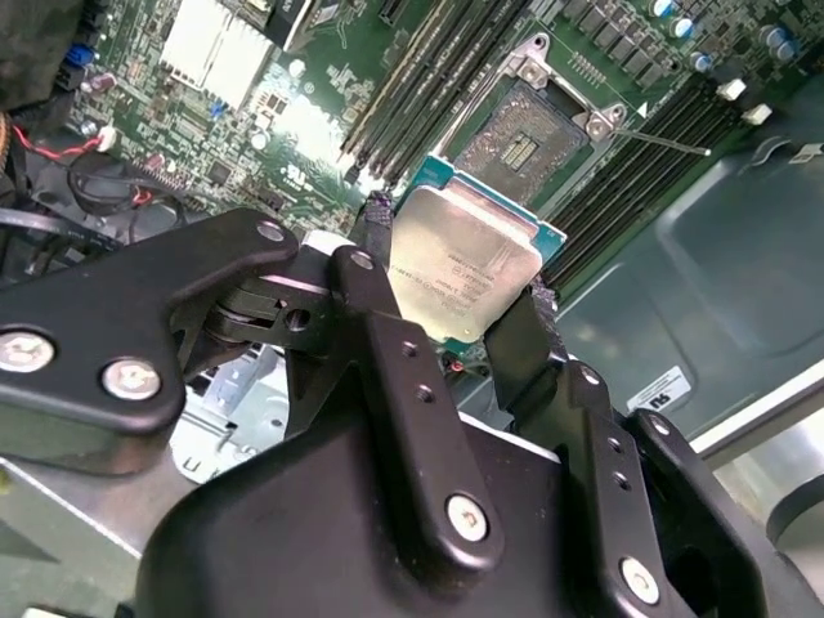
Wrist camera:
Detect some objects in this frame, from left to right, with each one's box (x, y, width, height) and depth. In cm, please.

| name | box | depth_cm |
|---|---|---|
| green motherboard | [72, 0, 752, 285] | 26.6 |
| black memory slot | [358, 0, 115, 160] | 27.4 |
| black memory slot | [372, 1, 129, 175] | 25.0 |
| metal CPU socket | [389, 178, 154, 166] | 14.2 |
| metal CPU socket | [456, 82, 132, 123] | 27.8 |
| silver metal bracket | [503, 32, 124, 110] | 25.3 |
| black memory slot | [543, 82, 196, 206] | 29.0 |
| silver metal bracket | [789, 143, 35, 22] | 23.2 |

